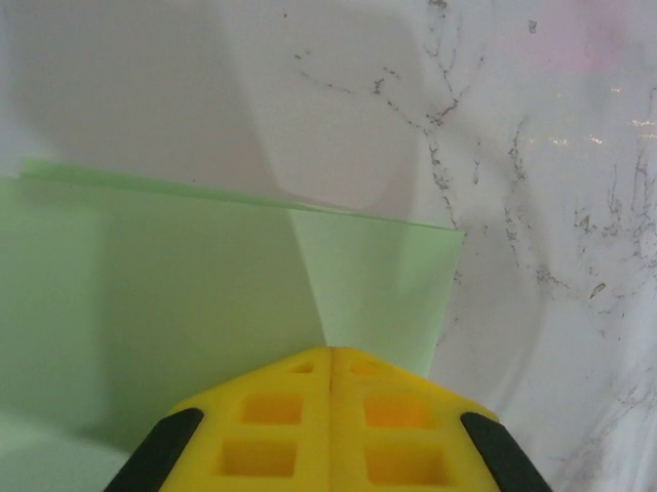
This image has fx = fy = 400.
Pixel (583, 226) or pixel (299, 240), which one's closer?
a. pixel (299, 240) b. pixel (583, 226)
Answer: a
Who is nearer to the camera, pixel (316, 252) or pixel (53, 263)?
a. pixel (316, 252) b. pixel (53, 263)
Answer: b
Give me the depth of the paper at (196, 297).
a. 2.8 in b. 1.7 in
Answer: a
How far do you reckon the paper at (196, 297) is from pixel (141, 308)? Measure in inches.
Answer: 0.4 in
What depth does the camera see pixel (225, 396) at?
a. 7.8 in b. 1.5 in c. 4.5 in d. 2.7 in
Answer: d
